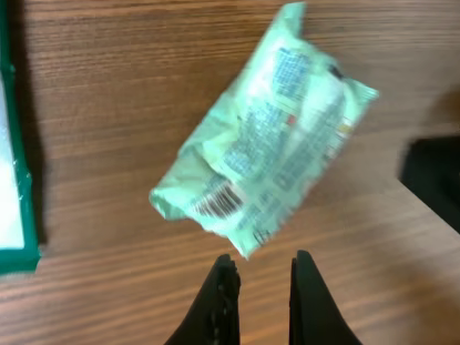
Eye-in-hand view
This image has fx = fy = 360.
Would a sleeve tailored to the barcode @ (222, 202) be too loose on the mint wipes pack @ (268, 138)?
No.
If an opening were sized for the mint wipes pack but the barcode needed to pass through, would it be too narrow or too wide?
Too wide.
